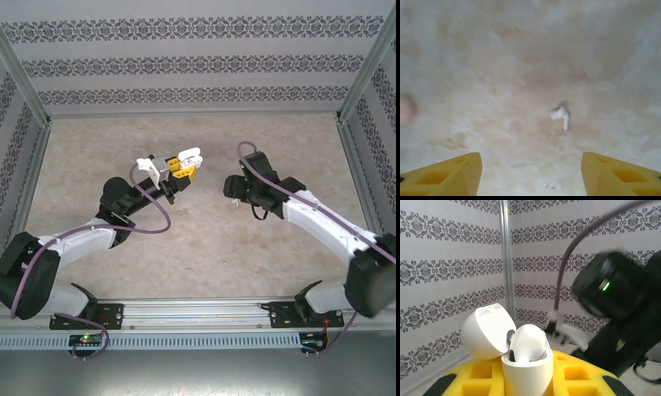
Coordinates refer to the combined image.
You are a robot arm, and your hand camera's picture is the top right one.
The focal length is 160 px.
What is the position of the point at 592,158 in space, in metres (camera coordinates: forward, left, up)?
(0.080, -0.031, -0.029)

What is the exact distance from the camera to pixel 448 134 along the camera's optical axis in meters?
0.268

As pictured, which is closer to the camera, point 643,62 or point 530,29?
point 643,62

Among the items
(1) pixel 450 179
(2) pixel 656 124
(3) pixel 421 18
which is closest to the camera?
(1) pixel 450 179

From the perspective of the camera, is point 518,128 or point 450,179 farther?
point 518,128

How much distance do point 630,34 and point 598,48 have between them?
0.137 ft

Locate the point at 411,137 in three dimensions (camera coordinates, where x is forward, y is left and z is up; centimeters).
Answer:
(29.1, 21.9, -6.9)

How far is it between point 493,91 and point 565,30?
14.0cm

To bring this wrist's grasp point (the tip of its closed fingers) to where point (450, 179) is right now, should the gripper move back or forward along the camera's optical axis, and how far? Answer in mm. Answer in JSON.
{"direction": "back", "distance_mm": 31}

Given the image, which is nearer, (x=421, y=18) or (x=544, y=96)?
(x=544, y=96)

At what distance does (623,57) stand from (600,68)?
0.030m

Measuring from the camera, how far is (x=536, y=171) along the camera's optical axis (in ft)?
0.714

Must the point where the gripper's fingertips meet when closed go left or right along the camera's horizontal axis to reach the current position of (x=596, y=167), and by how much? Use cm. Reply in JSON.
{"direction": "right", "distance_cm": 3.0}

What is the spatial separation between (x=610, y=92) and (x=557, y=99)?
68mm

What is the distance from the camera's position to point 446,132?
0.885ft

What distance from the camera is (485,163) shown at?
242 millimetres

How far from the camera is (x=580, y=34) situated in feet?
0.734

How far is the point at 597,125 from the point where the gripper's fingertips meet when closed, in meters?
0.138

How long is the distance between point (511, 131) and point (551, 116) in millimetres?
64

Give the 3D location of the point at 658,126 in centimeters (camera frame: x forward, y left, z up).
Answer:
(18.4, -14.8, -3.1)

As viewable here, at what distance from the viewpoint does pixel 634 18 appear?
0.205 metres

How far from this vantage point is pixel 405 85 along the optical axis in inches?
12.31

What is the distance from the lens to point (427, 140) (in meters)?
0.280

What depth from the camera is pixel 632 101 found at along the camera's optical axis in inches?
7.67

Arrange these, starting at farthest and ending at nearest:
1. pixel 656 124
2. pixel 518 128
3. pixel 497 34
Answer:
pixel 497 34 → pixel 518 128 → pixel 656 124

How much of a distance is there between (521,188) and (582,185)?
0.084 metres

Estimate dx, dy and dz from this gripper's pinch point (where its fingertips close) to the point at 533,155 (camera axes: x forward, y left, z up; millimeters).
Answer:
(128, -3, -42)
